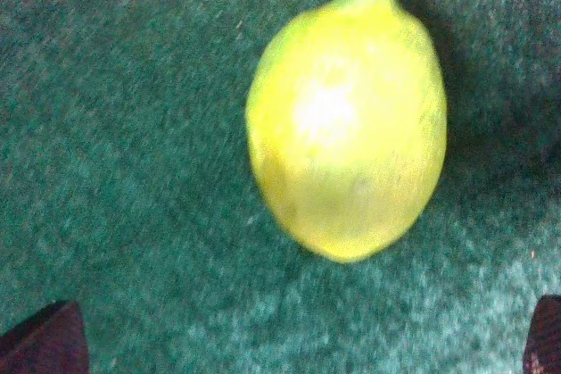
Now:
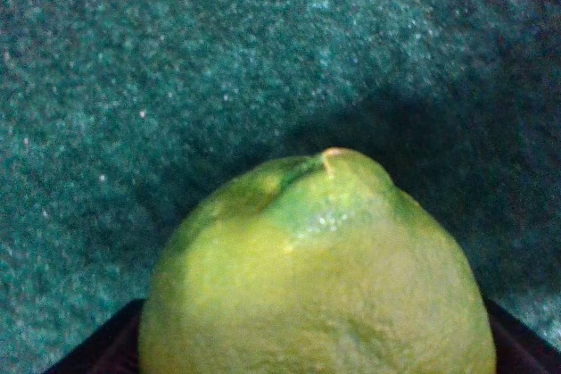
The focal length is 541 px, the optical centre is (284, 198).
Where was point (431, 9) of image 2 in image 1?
out of view
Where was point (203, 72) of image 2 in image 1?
out of view
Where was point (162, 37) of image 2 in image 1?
out of view
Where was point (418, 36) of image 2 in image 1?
out of view
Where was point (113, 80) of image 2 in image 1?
out of view
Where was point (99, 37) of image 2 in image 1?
out of view
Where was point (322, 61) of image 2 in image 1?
out of view
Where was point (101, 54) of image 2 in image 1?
out of view
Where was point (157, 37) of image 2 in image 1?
out of view
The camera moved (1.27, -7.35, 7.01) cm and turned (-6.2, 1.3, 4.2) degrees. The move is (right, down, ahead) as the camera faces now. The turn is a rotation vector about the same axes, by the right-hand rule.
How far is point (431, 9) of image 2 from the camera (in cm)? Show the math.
In image 1: out of view, so can't triangulate
Depth by eye ≈ 10.6 cm
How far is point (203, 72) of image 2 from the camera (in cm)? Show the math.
In image 1: out of view, so can't triangulate
Depth by eye ≈ 11.0 cm
